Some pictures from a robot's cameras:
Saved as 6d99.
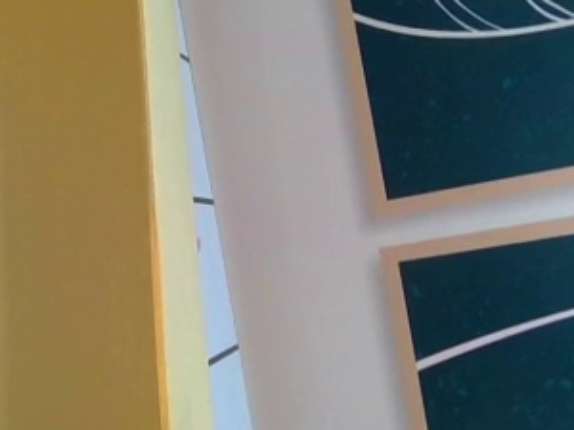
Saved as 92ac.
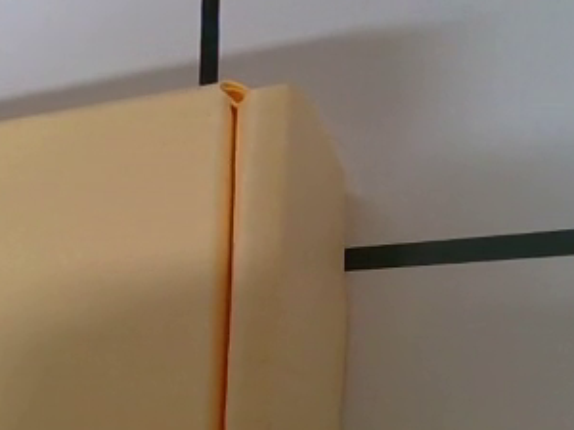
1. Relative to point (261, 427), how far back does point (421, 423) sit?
Around 0.031 m.
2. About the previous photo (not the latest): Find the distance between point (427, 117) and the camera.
Around 0.538 m.
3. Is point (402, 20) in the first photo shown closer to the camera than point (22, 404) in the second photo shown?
No.
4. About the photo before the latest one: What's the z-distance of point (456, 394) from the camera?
Around 0.529 m.
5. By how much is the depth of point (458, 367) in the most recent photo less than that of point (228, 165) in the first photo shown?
0.436 m.
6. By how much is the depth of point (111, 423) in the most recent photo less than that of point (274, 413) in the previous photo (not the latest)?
0.449 m.
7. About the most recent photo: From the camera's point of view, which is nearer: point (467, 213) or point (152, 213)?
Point (152, 213).
